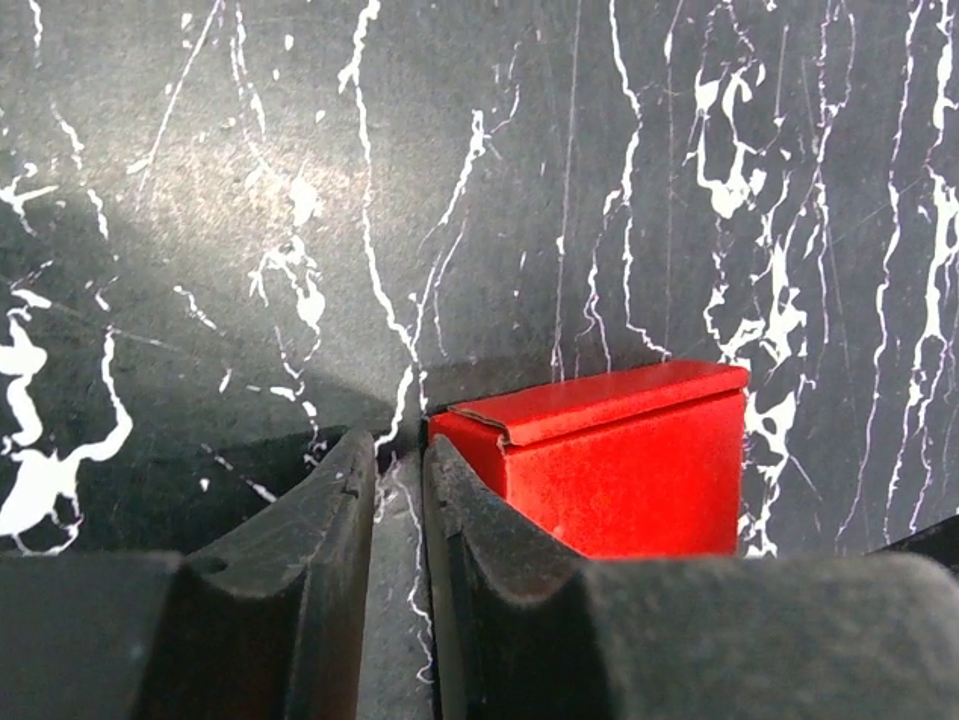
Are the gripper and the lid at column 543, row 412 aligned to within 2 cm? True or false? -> false
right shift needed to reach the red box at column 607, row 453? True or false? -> true
